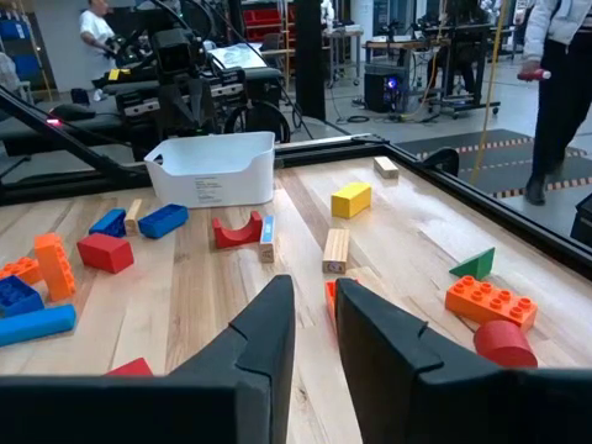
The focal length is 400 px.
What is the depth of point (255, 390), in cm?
4.7
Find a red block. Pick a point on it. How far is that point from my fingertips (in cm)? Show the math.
Where the fingertips would meet: at (317, 292), depth ≈ 10.9 cm
Red block: at (105, 250), depth ≈ 45.0 cm
Forward = object depth − fingertip depth = 45.0 − 10.9 = 34.1 cm
Right of the fingertips ≈ -20.7 cm
Down from the fingertips ≈ 1.1 cm
Straight-line distance = √(forward² + right² + down²) = √(34.1² + (-20.7)² + 1.1²) = 39.9 cm
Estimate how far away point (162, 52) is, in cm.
53.7
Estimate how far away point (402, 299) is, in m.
0.38
